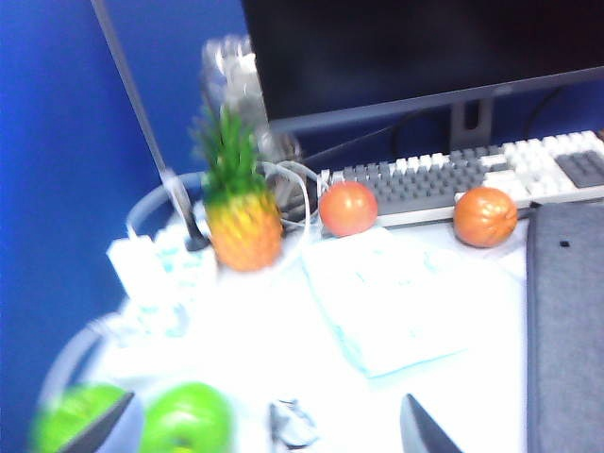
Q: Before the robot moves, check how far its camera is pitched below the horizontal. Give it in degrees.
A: 32°
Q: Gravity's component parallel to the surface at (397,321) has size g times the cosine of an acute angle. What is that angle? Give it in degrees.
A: 82°
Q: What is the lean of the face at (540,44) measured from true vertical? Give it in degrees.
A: 2°
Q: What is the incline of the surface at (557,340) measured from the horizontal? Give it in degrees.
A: 3°
